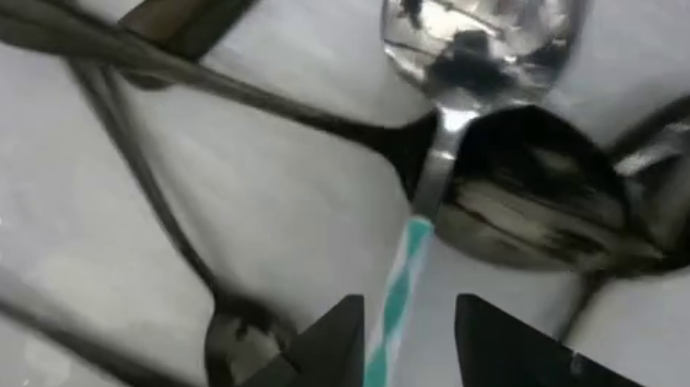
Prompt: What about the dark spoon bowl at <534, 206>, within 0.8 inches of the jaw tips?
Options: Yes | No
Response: No

